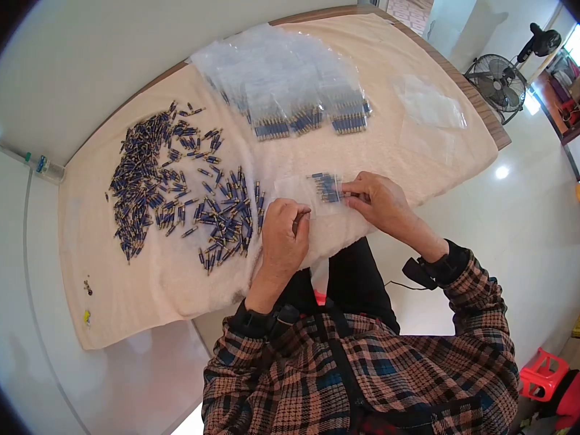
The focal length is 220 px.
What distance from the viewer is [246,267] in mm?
352

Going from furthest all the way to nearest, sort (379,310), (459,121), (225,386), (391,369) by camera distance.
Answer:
(379,310) > (459,121) > (225,386) > (391,369)

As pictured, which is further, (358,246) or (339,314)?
(358,246)

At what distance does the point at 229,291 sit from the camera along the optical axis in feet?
1.173

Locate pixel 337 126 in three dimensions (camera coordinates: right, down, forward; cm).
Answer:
(8.9, -17.1, 38.9)

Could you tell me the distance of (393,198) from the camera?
0.289 meters

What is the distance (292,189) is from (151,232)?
303mm

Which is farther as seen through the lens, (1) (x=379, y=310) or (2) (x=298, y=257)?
(1) (x=379, y=310)

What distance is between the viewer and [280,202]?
1.111 ft

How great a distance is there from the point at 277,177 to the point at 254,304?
215 millimetres

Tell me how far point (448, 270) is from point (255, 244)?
0.309 meters

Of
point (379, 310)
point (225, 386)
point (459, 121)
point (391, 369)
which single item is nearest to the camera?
point (391, 369)

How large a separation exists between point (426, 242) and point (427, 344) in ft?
0.540

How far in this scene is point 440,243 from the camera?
0.271 m

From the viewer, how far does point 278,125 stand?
0.395 metres

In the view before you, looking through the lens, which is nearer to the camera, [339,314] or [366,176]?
[366,176]

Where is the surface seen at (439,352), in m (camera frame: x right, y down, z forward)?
(0.217, 0.198, 0.225)

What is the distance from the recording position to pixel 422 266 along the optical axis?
30.7cm

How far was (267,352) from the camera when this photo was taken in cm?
42.0

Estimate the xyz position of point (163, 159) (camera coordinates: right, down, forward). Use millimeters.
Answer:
(-284, -130, 430)

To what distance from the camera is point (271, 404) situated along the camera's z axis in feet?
0.701

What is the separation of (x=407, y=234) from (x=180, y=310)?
41.3 cm

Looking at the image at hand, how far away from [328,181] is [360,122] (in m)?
0.143
